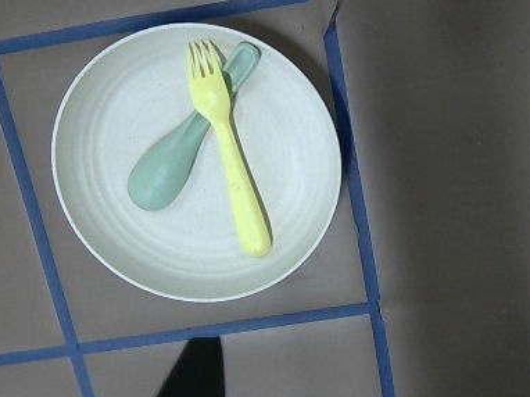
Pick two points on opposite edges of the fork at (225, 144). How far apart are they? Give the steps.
Actual size ≈ 16.0 cm
Endpoints: (194, 42), (260, 255)
Apparent size = √((260 − 194)² + (255 − 42)²) = 223 px
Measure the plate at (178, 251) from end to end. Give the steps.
Actual size ≈ 20.4 cm
Endpoints: (52, 162), (340, 162)
Apparent size = 340 − 52 = 288 px
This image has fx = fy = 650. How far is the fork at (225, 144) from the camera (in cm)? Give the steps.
Depth = focal length × actual size ÷ apparent size = 650 × 16.0 ÷ 223 = 46.6 cm
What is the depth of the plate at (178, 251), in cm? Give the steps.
Depth = focal length × actual size ÷ apparent size = 650 × 20.4 ÷ 288 = 46.0 cm
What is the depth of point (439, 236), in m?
0.492
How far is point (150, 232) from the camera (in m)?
0.490
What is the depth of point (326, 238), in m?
0.495
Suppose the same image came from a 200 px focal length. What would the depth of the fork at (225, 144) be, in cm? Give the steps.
Depth = focal length × actual size ÷ apparent size = 200 × 16.0 ÷ 223 = 14.3 cm
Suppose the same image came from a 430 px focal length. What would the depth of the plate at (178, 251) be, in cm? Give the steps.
Depth = focal length × actual size ÷ apparent size = 430 × 20.4 ÷ 288 = 30.5 cm
